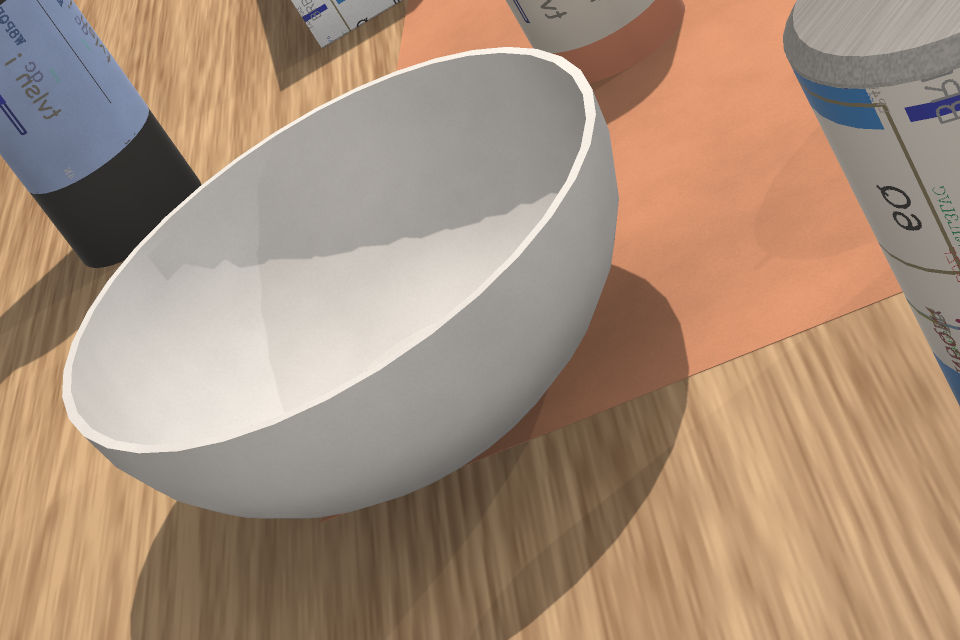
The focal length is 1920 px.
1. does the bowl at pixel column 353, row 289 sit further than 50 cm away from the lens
yes
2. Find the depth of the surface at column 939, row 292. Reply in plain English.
Along the camera's viewing axis, the surface at column 939, row 292 is 41.6 cm out.
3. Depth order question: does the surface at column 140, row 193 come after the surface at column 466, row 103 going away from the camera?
yes
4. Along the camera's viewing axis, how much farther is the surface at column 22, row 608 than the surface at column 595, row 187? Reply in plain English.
Relative to the camera, the surface at column 22, row 608 is deeper than the surface at column 595, row 187 by 9.9 cm.
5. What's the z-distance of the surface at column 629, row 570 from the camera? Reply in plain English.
From where the picture was taken, the surface at column 629, row 570 is about 47.6 cm away.
